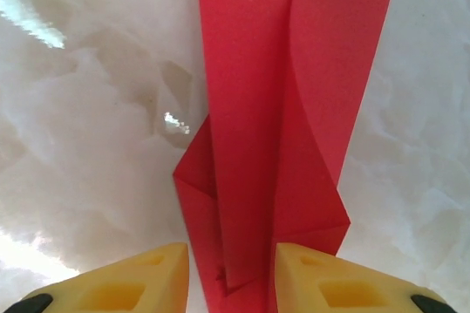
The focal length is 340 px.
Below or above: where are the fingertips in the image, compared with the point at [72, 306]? In the image, the fingertips are above the point at [72, 306].
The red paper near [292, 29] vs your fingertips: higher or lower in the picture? In the picture, the red paper near [292, 29] appears higher than the fingertips.
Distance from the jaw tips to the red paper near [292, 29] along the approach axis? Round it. 3cm along the approach axis.
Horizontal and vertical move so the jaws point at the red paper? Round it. 2cm to the right and 6cm up, then it's aligned.
